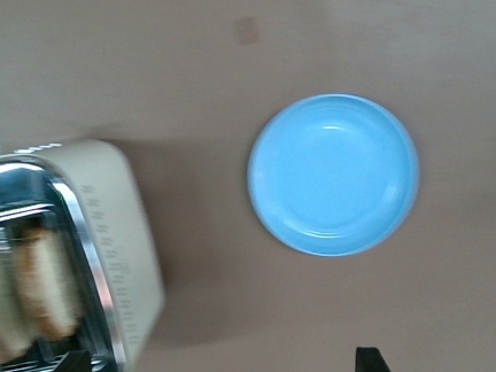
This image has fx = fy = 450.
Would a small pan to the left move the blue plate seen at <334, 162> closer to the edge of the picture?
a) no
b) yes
b
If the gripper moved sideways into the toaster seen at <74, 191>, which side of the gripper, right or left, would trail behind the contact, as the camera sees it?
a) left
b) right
b
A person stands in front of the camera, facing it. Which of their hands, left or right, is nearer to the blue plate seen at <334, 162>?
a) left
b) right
a
